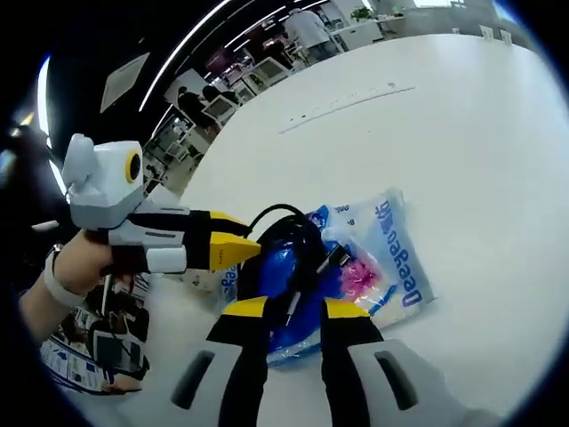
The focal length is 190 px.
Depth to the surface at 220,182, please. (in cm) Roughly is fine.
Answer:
Its depth is about 42 cm.
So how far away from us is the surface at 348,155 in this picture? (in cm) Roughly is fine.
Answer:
Looks like 22 cm.
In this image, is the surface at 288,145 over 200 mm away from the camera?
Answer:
Yes
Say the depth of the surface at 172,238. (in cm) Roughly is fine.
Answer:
Roughly 12 cm from the viewpoint.
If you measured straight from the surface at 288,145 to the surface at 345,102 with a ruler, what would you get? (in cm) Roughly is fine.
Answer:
I'd say 14 cm.
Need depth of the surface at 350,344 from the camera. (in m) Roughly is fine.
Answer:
Estimated at 0.06 m.
